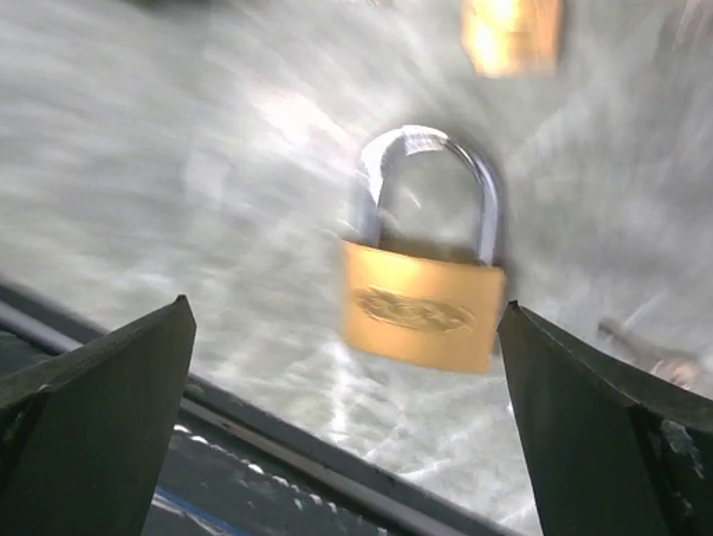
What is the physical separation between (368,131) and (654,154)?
0.107 meters

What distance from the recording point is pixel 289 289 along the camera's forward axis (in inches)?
10.40

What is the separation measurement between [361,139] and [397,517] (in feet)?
0.682

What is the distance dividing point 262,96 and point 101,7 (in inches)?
3.34

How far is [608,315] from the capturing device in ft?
0.720

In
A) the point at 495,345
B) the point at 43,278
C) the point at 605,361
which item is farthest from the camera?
the point at 43,278

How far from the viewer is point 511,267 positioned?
22.4cm

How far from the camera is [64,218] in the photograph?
0.293 meters

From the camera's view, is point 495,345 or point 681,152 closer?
point 681,152

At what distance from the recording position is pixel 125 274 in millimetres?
295

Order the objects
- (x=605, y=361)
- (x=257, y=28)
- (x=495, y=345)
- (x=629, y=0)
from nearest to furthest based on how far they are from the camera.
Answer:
(x=605, y=361) < (x=629, y=0) < (x=257, y=28) < (x=495, y=345)

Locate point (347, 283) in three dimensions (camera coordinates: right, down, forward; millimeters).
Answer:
(-4, 7, 241)

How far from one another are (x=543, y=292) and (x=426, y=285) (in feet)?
0.160

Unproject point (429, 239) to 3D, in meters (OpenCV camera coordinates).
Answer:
(0.031, -0.012, 0.231)

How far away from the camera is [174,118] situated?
0.247m

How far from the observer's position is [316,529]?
32.3 centimetres

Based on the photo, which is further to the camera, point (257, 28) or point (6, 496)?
point (257, 28)

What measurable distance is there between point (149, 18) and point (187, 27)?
20mm

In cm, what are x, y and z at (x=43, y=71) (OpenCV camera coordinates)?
(-15.1, -9.5, 26.0)

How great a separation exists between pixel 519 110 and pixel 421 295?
0.266 ft

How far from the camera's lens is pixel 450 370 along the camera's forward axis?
23.3cm

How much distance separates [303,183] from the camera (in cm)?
24.0
